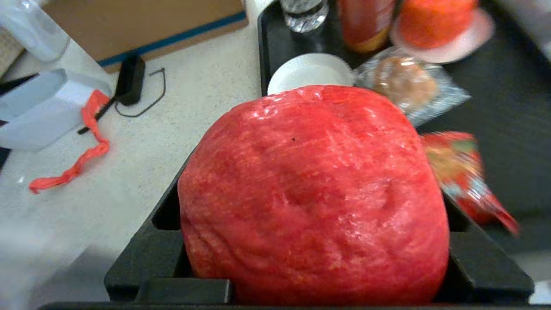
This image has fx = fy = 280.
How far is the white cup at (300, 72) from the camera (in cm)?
36.6
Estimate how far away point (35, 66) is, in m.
0.578
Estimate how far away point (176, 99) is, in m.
0.421
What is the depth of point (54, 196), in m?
0.387
